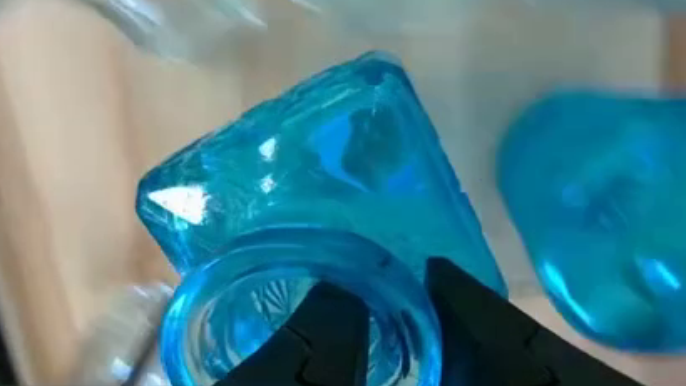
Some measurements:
**How far does the camera sit from point [516, 109] in inches? Answer in JSON.**
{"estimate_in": 7.7}

**Point [290, 203] closer than point [504, 328]? Answer in JSON.**
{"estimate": false}

**From where this photo was taken, how far away is point [17, 89] in inches? Answer in JSON.**
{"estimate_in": 9.3}

**closer to camera: point [189, 254] or point [450, 314]? Answer in JSON.**
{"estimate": "point [450, 314]"}

